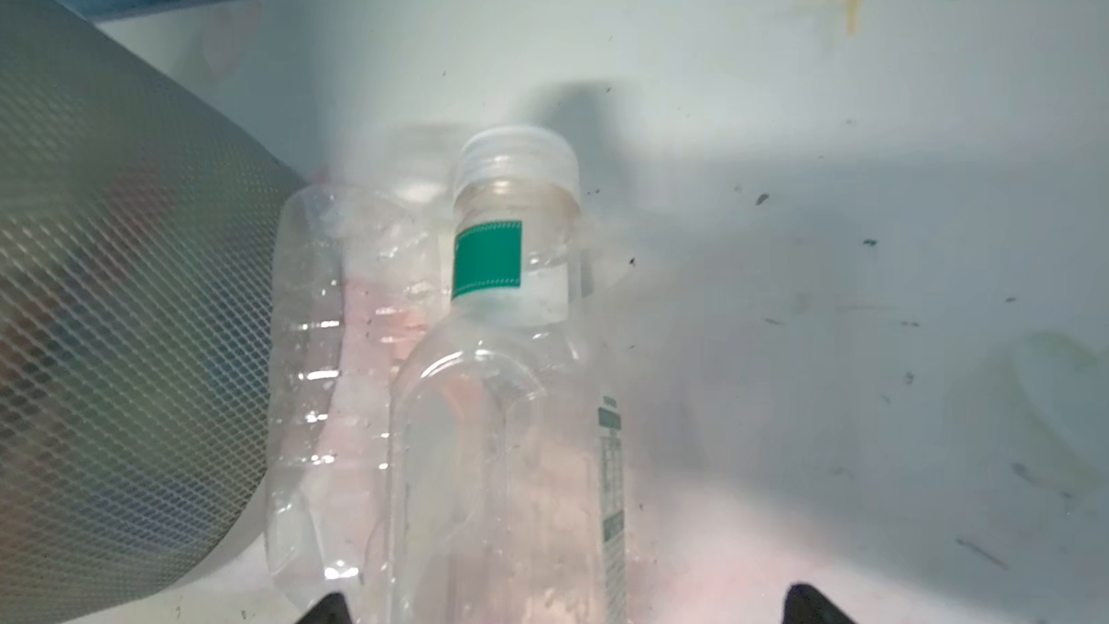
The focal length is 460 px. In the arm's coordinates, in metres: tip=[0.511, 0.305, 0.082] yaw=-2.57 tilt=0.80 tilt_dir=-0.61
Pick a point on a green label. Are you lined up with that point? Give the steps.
Green label: at (490, 254)
Spot straight below the gripper: (626, 564)
Gap right in the picture ≈ -0.022 m
Gap up in the picture ≈ 0.082 m
Picture right, in the arm's axes = (cos(yaw), sin(yaw)) = (cos(-2.57), sin(-2.57)) = (-0.841, -0.541)
Picture up, in the arm's axes = (-sin(yaw), cos(yaw)) = (0.541, -0.841)
Move = gap right × picture right + gap up × picture up = -0.022 × (-0.841, -0.541) + 0.082 × (0.541, -0.841) = (0.063, -0.057) m
Target = tip + move = (0.511, 0.305) + (0.063, -0.057) = (0.574, 0.248) m
Distance to move = √(0.063² + (-0.057)²) = 0.085 m
Lined up (within 0.02 m)? 0.085 ≥ 0.02, so no
